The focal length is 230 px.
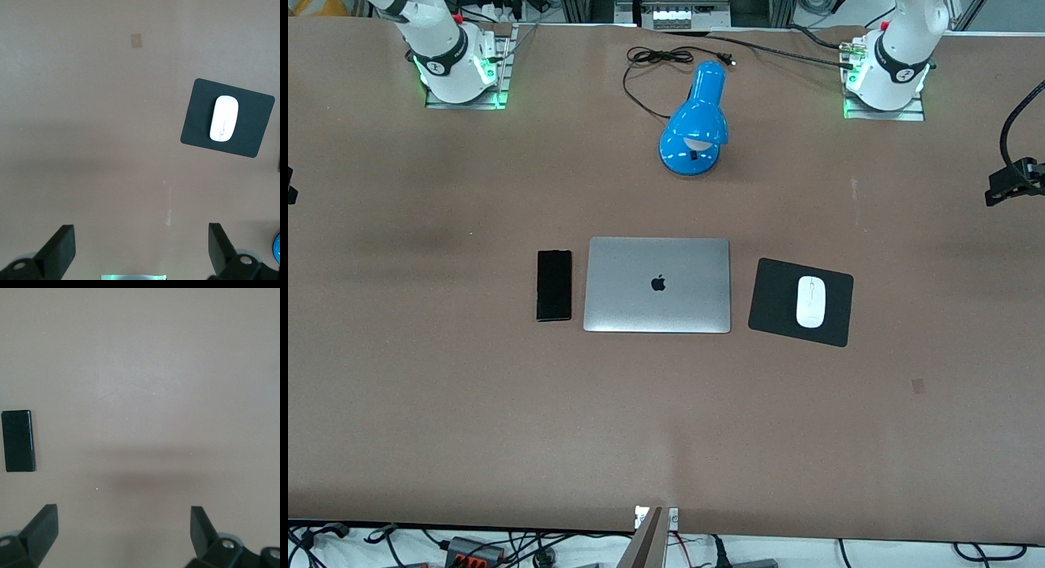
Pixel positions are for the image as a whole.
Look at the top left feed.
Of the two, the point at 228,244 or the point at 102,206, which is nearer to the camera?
the point at 228,244

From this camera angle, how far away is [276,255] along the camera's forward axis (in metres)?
0.620

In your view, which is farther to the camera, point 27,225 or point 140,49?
point 27,225

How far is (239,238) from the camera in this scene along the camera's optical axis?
0.623m

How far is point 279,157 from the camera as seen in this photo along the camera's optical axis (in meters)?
0.565

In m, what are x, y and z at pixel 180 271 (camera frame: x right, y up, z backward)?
(0.120, -0.388, -0.653)

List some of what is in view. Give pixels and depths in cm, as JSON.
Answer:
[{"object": "white oval mouse", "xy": [225, 118], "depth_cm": 53.0}]

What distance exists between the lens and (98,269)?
0.658m

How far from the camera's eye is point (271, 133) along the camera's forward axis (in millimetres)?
552

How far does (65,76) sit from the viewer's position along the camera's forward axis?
0.537 m

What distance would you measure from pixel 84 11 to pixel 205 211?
22.51 inches

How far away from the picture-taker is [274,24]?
0.494 m

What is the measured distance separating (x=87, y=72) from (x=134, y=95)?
0.393 ft

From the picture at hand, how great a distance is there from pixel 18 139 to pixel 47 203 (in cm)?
18.2

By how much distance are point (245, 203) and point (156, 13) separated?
53.0 centimetres

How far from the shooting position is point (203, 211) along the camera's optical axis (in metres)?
0.606

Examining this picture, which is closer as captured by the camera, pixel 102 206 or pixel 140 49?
pixel 140 49

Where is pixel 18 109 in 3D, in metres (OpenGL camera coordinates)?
(-0.288, 0.071, -0.559)
